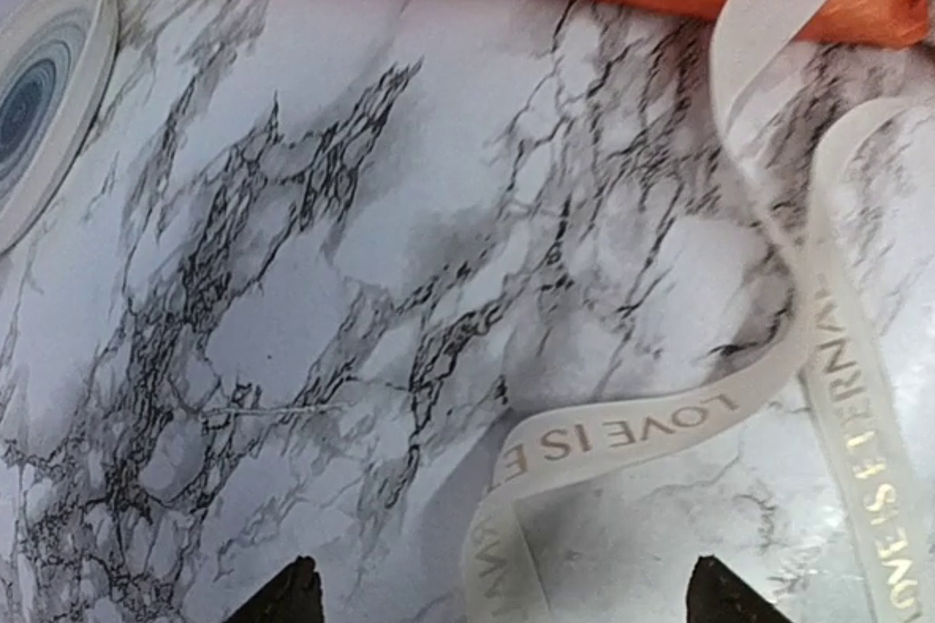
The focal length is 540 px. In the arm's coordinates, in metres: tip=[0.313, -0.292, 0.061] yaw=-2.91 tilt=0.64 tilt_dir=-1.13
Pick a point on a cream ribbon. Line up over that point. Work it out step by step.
Cream ribbon: at (562, 446)
Going straight down, the gripper lands at: (529, 539)
Error right in the image ≈ 0.010 m
Error up in the image ≈ 0.026 m
Image right, in the arm's axes = (cos(yaw), sin(yaw)) = (cos(-2.91), sin(-2.91)) = (-0.973, -0.230)
Image up, in the arm's axes = (-sin(yaw), cos(yaw)) = (0.230, -0.973)
Move = error right × image right + error up × image up = 0.010 × (-0.973, -0.230) + 0.026 × (0.230, -0.973) = (-0.004, -0.028) m
New position = tip + move = (0.313, -0.292) + (-0.004, -0.028) = (0.309, -0.320) m
Length of the move = √((-0.004)² + (-0.028)²) = 0.028 m
Lined up already (within 0.02 m)? 0.028 ≥ 0.02, so no
